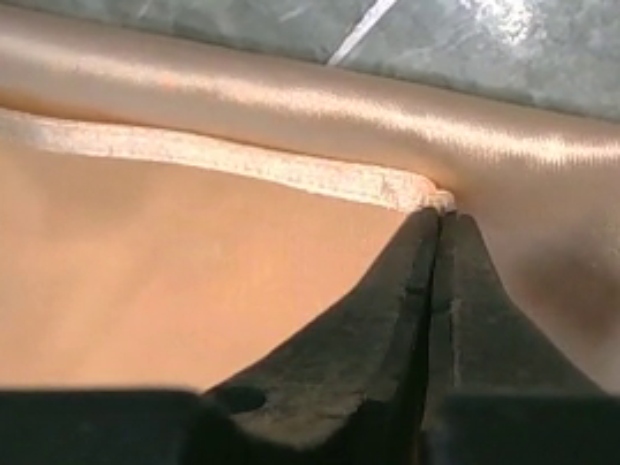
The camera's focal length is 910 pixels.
Let me know the depth of the spot at pixel 21,208. 21.5 cm
I want to know how far the spot at pixel 277,316 is from the spot at pixel 134,357. 4.3 cm
I'm wondering how far the spot at pixel 572,56 is from the spot at pixel 21,208. 13.1 cm
Farther one, the spot at pixel 134,357 or the spot at pixel 572,56? the spot at pixel 134,357
What is the distance between the camera and the spot at pixel 139,268? 20.4 cm
Let me check the distance from the spot at pixel 139,268 to the spot at pixel 618,231. 10.6 cm
Which has the larger distance to the camera, the spot at pixel 277,316 or the spot at pixel 618,231? the spot at pixel 277,316
distance camera the spot at pixel 558,150 14.0 cm
